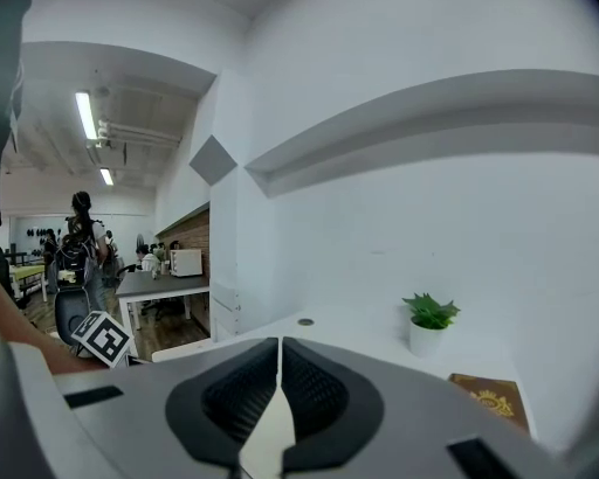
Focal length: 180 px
From the lens, the surface at (x=245, y=191) is about 869 mm away.
Out of the surface at (x=407, y=286) and the surface at (x=241, y=94), the one further from the camera is the surface at (x=241, y=94).
The scene depth at the surface at (x=180, y=234) is 2416 mm.
In terms of distance to the camera, between the surface at (x=302, y=193) and the surface at (x=286, y=328) the larger belongs to the surface at (x=302, y=193).
Looking through the camera, the surface at (x=407, y=294) is about 509 mm away.
